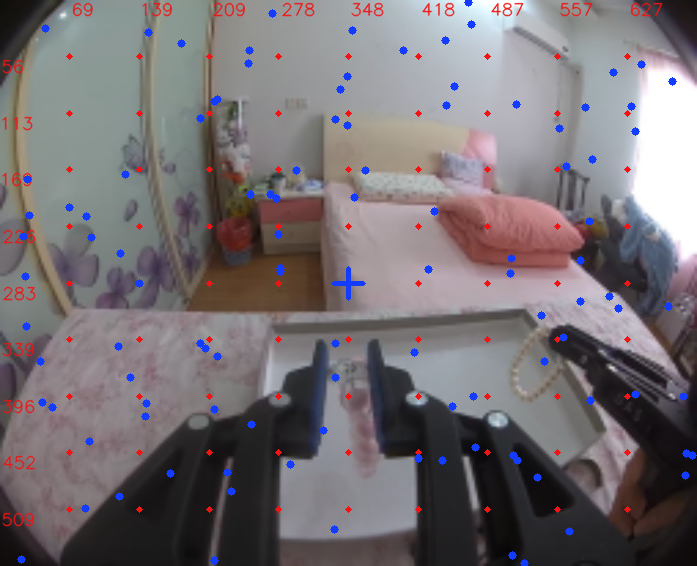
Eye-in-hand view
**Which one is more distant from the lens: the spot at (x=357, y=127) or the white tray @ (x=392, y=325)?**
Farther: the spot at (x=357, y=127)

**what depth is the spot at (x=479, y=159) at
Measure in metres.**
The depth is 1.89 meters.

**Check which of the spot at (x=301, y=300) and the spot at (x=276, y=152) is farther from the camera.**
That's the spot at (x=276, y=152).

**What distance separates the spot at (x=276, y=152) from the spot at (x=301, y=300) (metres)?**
My estimate is 1.16 meters.

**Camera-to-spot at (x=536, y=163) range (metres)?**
The depth is 2.02 meters.

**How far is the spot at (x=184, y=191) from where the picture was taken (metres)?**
Somewhere near 1.35 meters.

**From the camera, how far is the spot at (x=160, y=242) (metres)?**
I'd say 1.15 meters.

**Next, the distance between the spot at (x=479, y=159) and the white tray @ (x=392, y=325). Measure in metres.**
They're about 2.22 meters apart.

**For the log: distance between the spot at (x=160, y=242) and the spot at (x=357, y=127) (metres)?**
It's about 1.53 meters.

